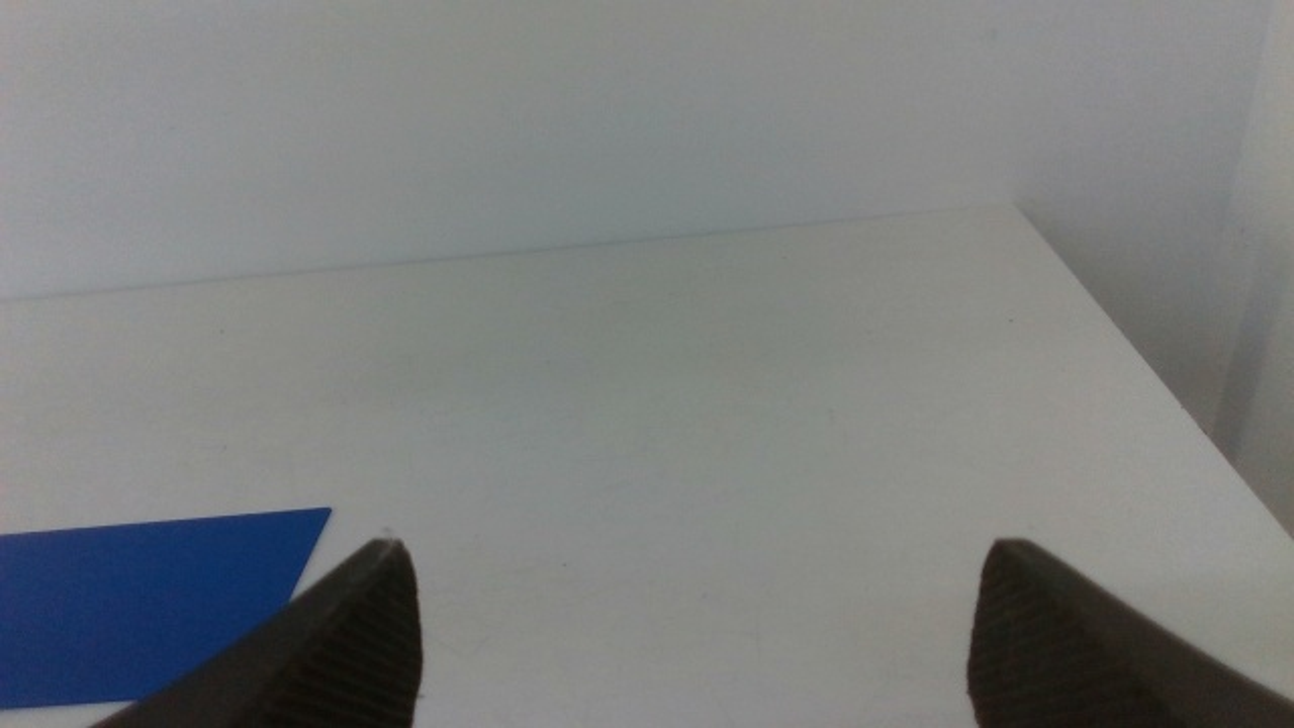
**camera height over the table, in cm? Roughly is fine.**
25 cm

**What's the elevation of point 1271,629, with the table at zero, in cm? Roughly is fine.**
0 cm

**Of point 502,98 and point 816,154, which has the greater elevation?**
point 502,98

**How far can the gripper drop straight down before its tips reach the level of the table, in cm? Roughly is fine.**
16 cm

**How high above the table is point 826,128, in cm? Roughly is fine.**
7 cm

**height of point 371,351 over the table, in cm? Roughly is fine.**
0 cm

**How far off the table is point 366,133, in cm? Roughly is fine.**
10 cm

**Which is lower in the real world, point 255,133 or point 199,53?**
point 255,133

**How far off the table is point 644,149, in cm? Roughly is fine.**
7 cm

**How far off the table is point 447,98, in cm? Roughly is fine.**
11 cm

